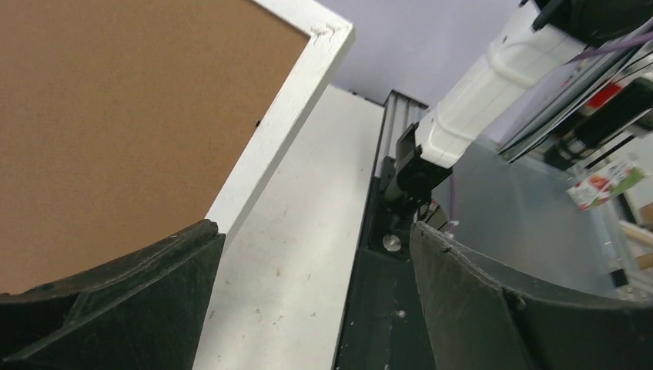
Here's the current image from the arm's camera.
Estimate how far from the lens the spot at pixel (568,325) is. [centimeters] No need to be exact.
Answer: 5
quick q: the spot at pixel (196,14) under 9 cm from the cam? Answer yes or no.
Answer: no
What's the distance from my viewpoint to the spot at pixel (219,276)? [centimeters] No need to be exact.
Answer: 42
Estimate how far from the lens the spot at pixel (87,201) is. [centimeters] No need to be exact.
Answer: 22
